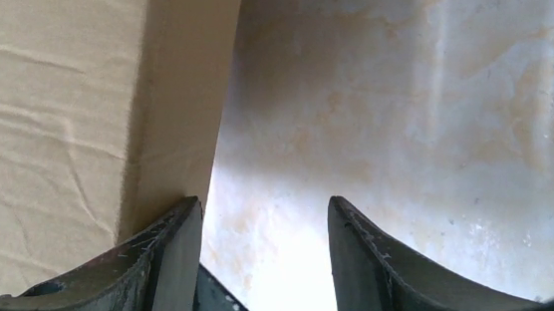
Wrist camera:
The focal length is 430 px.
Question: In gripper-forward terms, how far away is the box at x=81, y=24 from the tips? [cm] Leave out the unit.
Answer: 2.9

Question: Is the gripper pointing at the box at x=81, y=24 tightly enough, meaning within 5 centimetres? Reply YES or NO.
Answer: NO

